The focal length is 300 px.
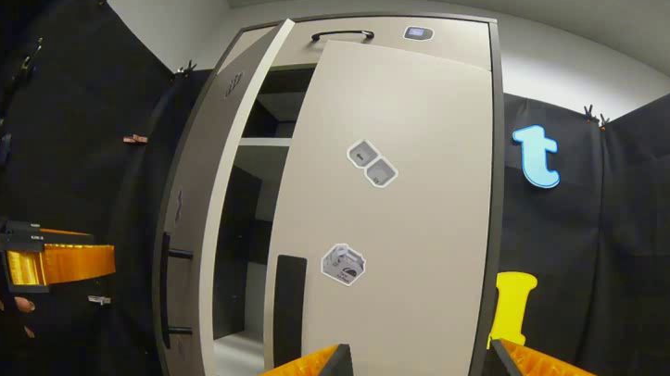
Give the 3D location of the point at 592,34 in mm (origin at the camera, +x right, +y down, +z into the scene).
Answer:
(1664, -1343, 1224)

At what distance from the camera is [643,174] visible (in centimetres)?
57.6

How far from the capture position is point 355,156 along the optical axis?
353mm

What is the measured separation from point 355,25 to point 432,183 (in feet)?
1.27

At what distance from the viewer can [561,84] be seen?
1194 mm

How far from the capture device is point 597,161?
79.2cm

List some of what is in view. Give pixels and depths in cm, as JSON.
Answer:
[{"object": "shelf", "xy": [264, 143], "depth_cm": 48.9}]

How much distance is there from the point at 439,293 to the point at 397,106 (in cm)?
26.7

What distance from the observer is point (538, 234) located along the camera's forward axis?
2.540 ft

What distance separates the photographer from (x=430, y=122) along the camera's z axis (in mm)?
353

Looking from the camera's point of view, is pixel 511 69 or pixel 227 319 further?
pixel 511 69

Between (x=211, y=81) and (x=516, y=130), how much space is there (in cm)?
96.7

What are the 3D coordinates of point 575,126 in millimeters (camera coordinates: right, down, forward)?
(915, -310, 859)

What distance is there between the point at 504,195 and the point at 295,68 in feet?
2.48

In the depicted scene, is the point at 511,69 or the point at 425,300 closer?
the point at 425,300

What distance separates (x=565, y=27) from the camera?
1.30 metres

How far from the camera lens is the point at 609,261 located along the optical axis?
0.64 m

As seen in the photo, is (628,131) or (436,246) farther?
(628,131)
